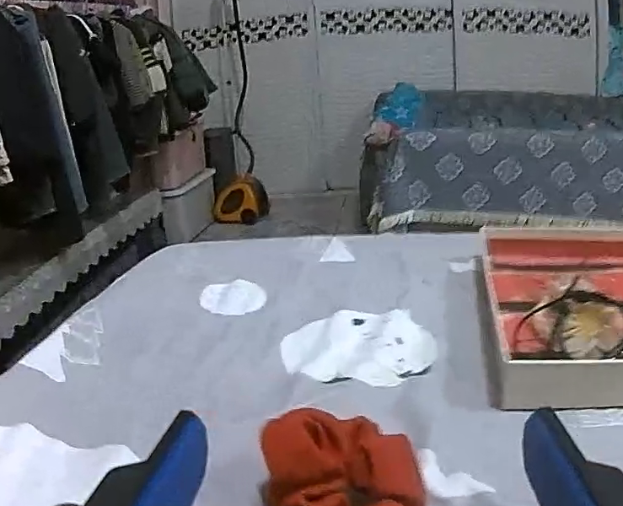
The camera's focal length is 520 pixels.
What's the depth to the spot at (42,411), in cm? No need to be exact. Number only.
31

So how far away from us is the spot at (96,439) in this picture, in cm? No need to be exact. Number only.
29

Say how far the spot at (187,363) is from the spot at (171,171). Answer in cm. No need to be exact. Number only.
256

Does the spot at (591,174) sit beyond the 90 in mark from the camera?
No.

